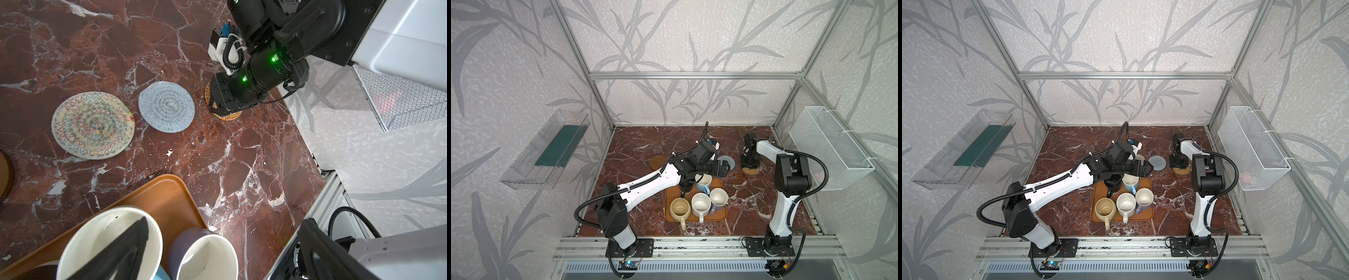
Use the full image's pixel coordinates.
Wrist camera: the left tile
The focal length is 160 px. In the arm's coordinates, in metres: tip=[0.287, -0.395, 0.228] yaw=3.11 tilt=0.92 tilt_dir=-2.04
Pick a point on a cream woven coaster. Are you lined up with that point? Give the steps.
Cream woven coaster: pixel (93, 124)
Where the gripper would land, going straight down: (160, 211)
Offset right in the picture ~ -0.118 m
Offset up in the picture ~ 0.122 m
Picture right, in the arm's axes = (cos(yaw), sin(yaw)) = (cos(3.11), sin(3.11)) = (-1.000, 0.032)
Picture up, in the arm's axes = (-sin(yaw), cos(yaw)) = (-0.032, -1.000)
Move = offset right * picture right + offset up * picture up = -0.118 * (-1.000, 0.032) + 0.122 * (-0.032, -1.000) = (0.114, -0.126) m
New position = tip + move = (0.287, -0.395) + (0.114, -0.126) = (0.401, -0.521) m
Distance to move = sqrt(0.114**2 + (-0.126)**2) = 0.170 m
Lined up (within 0.02 m)? 0.170 >= 0.02, so no
